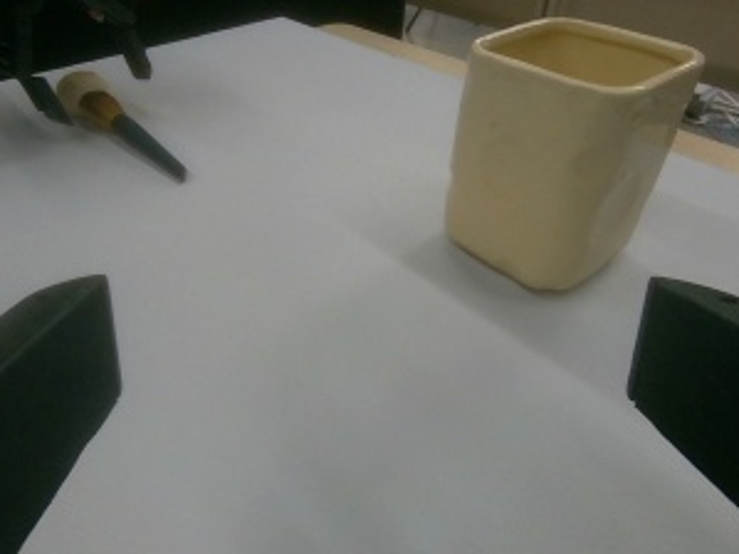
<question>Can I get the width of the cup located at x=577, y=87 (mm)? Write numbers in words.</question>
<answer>Ninety-six millimetres.</answer>
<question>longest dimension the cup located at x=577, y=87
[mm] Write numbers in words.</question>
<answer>One hundred thirty-four millimetres.</answer>
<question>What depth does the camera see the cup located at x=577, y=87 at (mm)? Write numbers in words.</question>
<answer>Two hundred eight millimetres.</answer>
